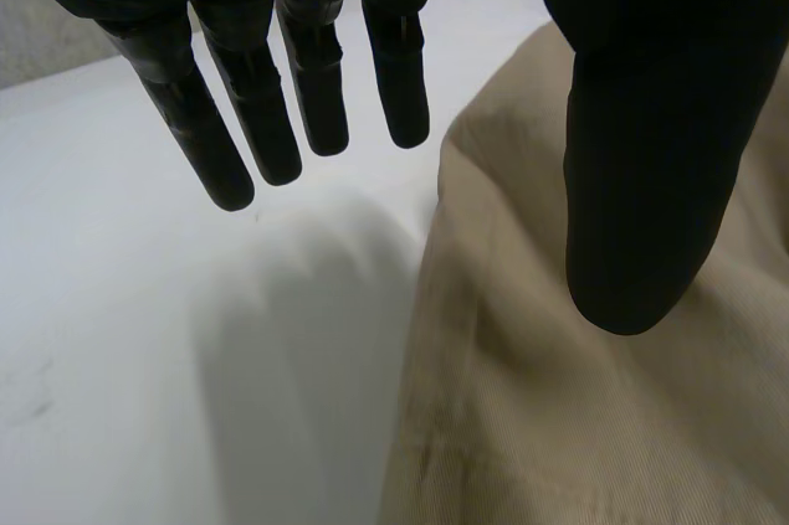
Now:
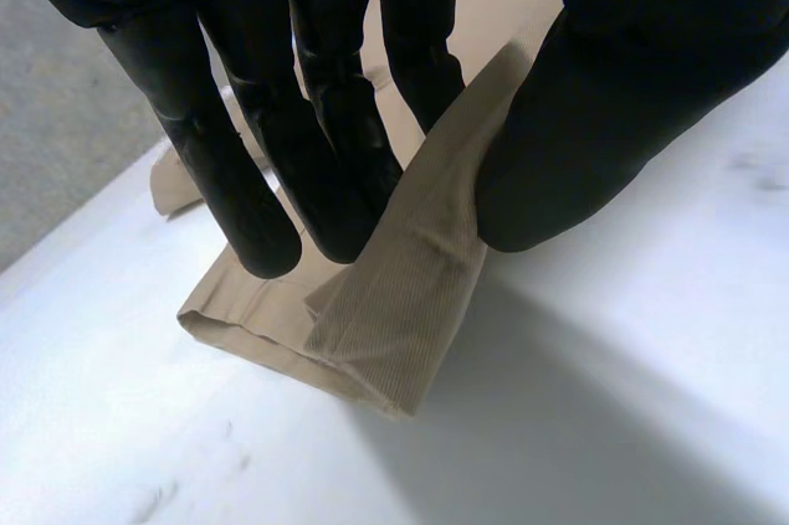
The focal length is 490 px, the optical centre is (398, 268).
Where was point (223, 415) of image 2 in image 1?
[48, 348]
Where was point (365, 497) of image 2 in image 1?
[147, 494]
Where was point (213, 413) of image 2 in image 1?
[39, 343]
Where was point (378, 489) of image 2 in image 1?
[164, 490]
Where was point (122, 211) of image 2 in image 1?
[66, 102]
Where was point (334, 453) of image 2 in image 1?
[140, 433]
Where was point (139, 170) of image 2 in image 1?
[106, 69]
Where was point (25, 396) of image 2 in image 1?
out of view
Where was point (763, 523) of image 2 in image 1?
out of view
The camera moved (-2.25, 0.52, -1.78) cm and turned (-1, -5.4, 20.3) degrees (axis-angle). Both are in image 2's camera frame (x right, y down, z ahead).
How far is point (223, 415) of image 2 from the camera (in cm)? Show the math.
In image 1: (48, 348)
Lens distortion: small
Without the rotation = (48, 348) rotated by (1, 5.4, -20.3) degrees = (158, 437)
Parallax in x = 158 - 223 = -65 px
Pixels from centre = 158 - 398 = -240 px
Depth = (focal length * move right - pixels from centre * move ahead) / parallax = (490 * (-2.25) - (-240) * (-1.78)) / (-65) = (-1102.5 - 427.2) / (-65) = -1529.7 / (-65) = 23.5 cm
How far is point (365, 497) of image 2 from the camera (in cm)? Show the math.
In image 1: (147, 494)
Lens distortion: small
Without the rotation = (147, 494) rotated by (1, 5.4, -20.3) degrees = (291, 538)
Parallax in x = 291 - 365 = -74 px
Pixels from centre = 291 - 398 = -107 px
Depth = (focal length * move right - pixels from centre * move ahead) / parallax = (490 * (-2.25) - (-107) * (-1.78)) / (-74) = (-1102.5 - 190.46) / (-74) = -1292.96 / (-74) = 17.5 cm
